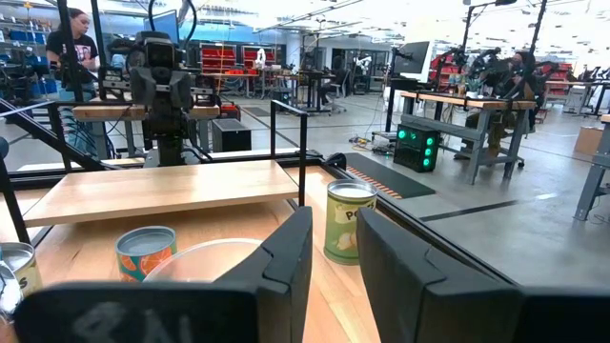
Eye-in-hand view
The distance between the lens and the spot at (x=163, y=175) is 58.4 centimeters.
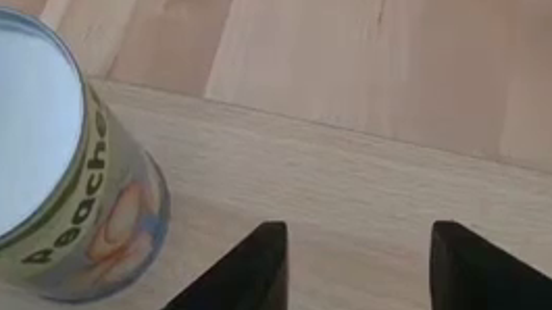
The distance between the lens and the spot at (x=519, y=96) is 31.4 centimeters.
